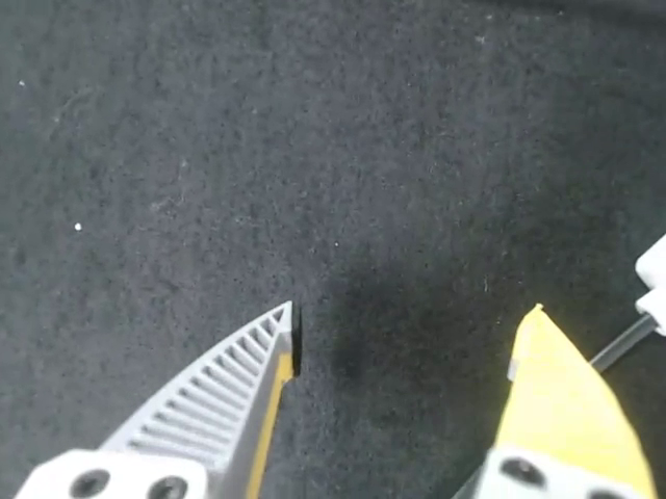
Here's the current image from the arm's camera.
the spot at pixel 319,197 camera depth: 144 mm
depth reading for the spot at pixel 232,244: 146 mm
camera-to-spot at pixel 517,393 distance: 92 mm
straight-line distance the spot at pixel 465,211 to the spot at pixel 394,31: 58 mm
measured depth of the spot at pixel 546,124: 140 mm
